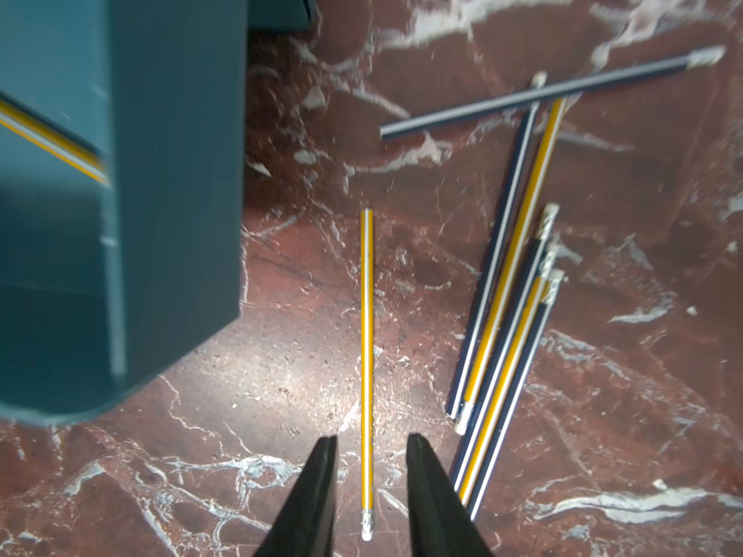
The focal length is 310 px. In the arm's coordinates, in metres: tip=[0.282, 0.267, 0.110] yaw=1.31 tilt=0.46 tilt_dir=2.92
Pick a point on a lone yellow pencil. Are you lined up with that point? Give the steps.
Lone yellow pencil: pixel (367, 361)
Going straight down, the gripper lands at: (375, 362)
Error right in the image: about -0.004 m
Error up in the image: about 0.001 m
Image right, in the arm's axes = (cos(yaw), sin(yaw)) = (cos(1.31), sin(1.31)) = (0.258, 0.966)
Image up, in the arm's axes = (-sin(yaw), cos(yaw)) = (-0.966, 0.258)
Move = error right * image right + error up * image up = -0.004 * (0.258, 0.966) + 0.001 * (-0.966, 0.258) = (-0.002, -0.004) m
New position = tip + move = (0.282, 0.267) + (-0.002, -0.004) = (0.280, 0.263) m
Length of the move = sqrt((-0.002)^2 + (-0.004)^2) = 0.004 m
Lined up (within 0.02 m)? 0.004 < 0.02, so yes
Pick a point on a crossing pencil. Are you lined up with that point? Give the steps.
Crossing pencil: pixel (550, 93)
Going straight down, the gripper lands at: (375, 362)
Error right in the image: about 0.097 m
Error up in the image: about 0.145 m
Image right, in the arm's axes = (cos(yaw), sin(yaw)) = (cos(1.31), sin(1.31)) = (0.258, 0.966)
Image up, in the arm's axes = (-sin(yaw), cos(yaw)) = (-0.966, 0.258)
Move = error right * image right + error up * image up = 0.097 * (0.258, 0.966) + 0.145 * (-0.966, 0.258) = (-0.115, 0.131) m
New position = tip + move = (0.282, 0.267) + (-0.115, 0.131) = (0.167, 0.398) m
Length of the move = sqrt((-0.115)^2 + 0.131^2) = 0.174 m
Lined up (within 0.02 m)? 0.174 >= 0.02, so no
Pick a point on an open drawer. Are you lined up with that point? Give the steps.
Open drawer: pixel (174, 193)
Going straight down, the gripper lands at: (375, 362)
Error right in the image: about -0.047 m
Error up in the image: about 0.068 m
Image right, in the arm's axes = (cos(yaw), sin(yaw)) = (cos(1.31), sin(1.31)) = (0.258, 0.966)
Image up, in the arm's axes = (-sin(yaw), cos(yaw)) = (-0.966, 0.258)
Move = error right * image right + error up * image up = -0.047 * (0.258, 0.966) + 0.068 * (-0.966, 0.258) = (-0.078, -0.028) m
New position = tip + move = (0.282, 0.267) + (-0.078, -0.028) = (0.204, 0.239) m
Length of the move = sqrt((-0.078)^2 + (-0.028)^2) = 0.083 m
Lined up (within 0.02 m)? 0.083 >= 0.02, so no
